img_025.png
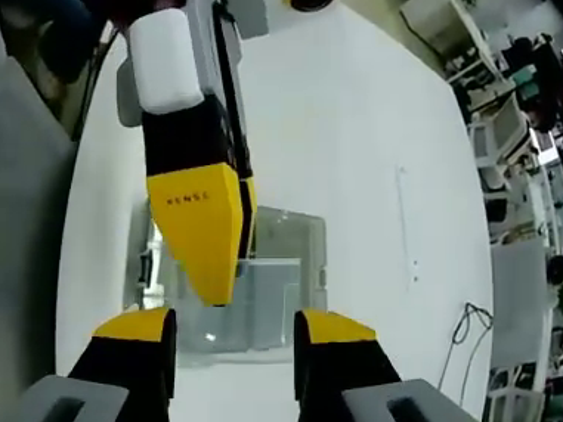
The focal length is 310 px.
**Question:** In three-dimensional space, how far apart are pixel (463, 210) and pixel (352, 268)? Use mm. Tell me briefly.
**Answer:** Roughly 561 mm.

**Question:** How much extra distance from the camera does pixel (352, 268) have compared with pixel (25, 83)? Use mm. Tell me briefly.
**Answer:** Just about 318 mm.

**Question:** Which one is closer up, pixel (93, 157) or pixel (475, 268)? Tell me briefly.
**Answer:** Pixel (93, 157), it seems.

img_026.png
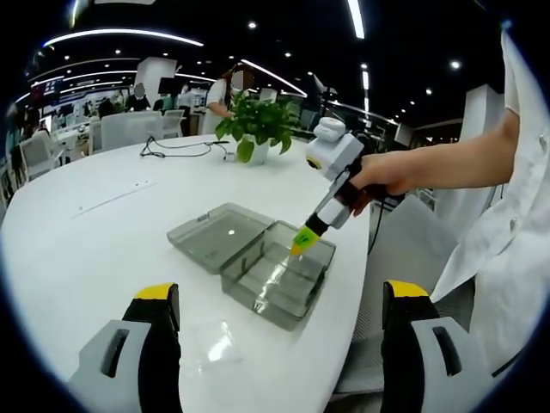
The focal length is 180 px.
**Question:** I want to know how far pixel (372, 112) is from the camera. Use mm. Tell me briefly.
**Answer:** 4249 mm, roughly.

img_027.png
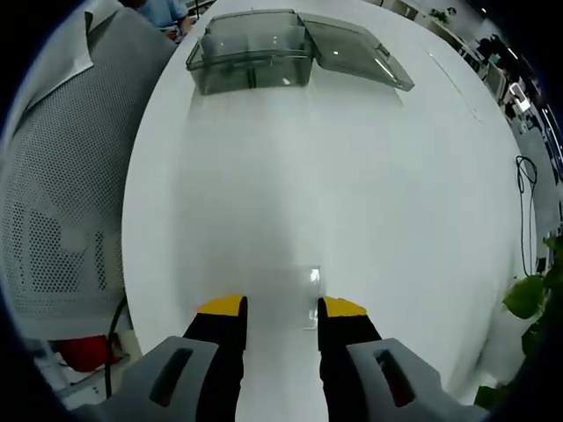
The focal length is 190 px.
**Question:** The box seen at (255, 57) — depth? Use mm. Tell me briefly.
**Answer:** Its depth is about 110 mm.

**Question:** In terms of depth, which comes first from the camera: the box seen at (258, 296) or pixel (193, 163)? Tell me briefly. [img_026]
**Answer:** the box seen at (258, 296)

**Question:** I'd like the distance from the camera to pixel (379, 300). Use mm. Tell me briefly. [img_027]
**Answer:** Its depth is about 122 mm.

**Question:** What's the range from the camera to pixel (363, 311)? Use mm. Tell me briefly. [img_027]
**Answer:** That's 78 mm.

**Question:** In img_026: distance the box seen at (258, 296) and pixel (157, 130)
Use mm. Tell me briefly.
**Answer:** approx 1256 mm

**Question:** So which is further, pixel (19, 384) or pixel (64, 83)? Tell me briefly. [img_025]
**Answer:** Pixel (64, 83).

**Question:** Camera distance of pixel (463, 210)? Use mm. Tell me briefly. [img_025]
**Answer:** About 829 mm from the camera.

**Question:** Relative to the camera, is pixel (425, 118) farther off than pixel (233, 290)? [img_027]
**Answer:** yes

